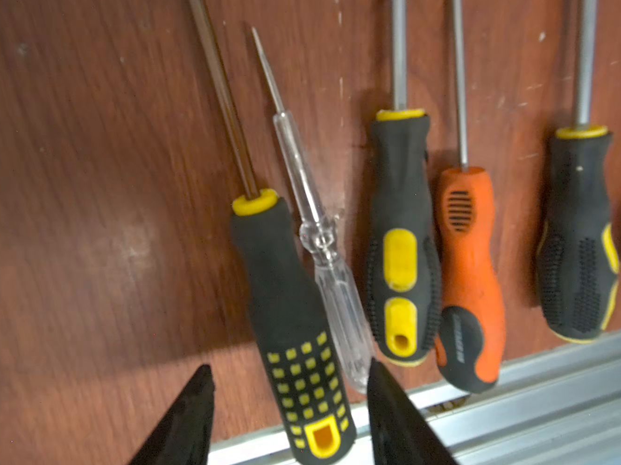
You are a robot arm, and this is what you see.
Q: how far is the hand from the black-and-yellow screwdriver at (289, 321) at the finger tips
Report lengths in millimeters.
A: About 15 millimeters
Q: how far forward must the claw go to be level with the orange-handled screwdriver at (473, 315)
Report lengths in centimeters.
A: About 2.2 centimeters
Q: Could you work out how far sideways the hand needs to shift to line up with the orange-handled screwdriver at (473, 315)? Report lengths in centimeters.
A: Right by 6.6 centimeters
